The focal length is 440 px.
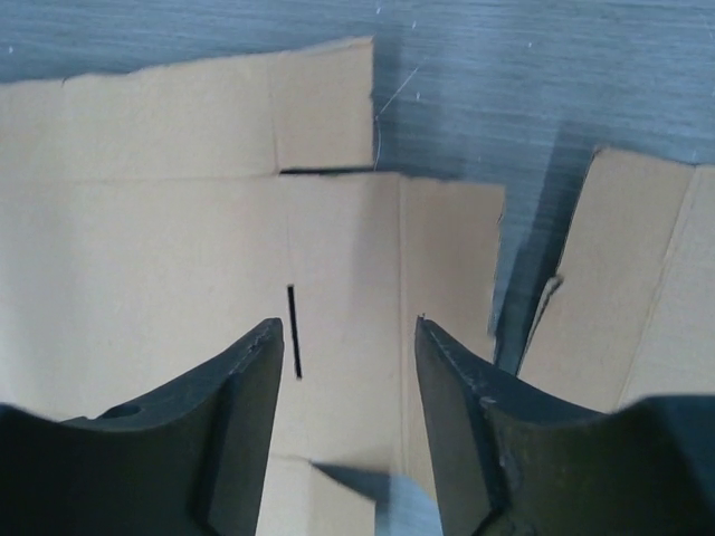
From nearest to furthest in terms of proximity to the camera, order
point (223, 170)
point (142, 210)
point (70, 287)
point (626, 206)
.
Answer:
1. point (626, 206)
2. point (223, 170)
3. point (142, 210)
4. point (70, 287)

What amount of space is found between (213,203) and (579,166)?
0.19 meters

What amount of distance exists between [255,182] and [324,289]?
69 mm

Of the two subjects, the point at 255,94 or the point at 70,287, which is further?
the point at 70,287

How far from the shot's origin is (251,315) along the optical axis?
25.6cm

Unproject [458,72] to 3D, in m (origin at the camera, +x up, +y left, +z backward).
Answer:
(0.102, -0.054, -0.220)

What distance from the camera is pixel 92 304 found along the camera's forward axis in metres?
0.29

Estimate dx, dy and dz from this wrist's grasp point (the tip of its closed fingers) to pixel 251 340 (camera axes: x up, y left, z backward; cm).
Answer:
(-0.1, 2.5, 2.9)

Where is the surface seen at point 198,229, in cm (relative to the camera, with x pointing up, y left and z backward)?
(2.5, 8.8, -25.2)

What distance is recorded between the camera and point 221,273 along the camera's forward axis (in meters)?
0.25

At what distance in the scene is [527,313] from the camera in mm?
229

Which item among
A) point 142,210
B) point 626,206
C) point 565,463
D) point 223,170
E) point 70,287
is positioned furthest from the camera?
point 70,287

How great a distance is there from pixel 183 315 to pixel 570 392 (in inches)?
8.84

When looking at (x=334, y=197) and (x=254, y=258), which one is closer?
(x=334, y=197)

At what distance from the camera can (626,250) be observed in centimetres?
20.9

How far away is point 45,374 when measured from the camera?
0.32 m

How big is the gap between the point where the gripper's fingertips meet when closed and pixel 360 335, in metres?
0.10

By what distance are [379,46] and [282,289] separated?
14.0cm

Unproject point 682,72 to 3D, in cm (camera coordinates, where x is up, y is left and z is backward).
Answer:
(9.0, -14.7, -19.4)

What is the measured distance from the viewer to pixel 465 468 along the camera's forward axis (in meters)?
0.08

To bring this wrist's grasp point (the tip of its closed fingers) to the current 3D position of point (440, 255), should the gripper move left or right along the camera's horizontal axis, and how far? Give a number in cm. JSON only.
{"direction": "right", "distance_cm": 4.8}

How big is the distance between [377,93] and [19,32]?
0.840 ft

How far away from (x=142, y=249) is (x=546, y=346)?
0.780 feet

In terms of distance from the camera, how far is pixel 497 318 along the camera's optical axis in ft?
0.77

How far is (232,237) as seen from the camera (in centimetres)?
24.6

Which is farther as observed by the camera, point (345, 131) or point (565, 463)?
point (345, 131)

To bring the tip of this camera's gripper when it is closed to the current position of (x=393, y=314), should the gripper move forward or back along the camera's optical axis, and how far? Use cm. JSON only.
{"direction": "forward", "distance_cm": 8.5}
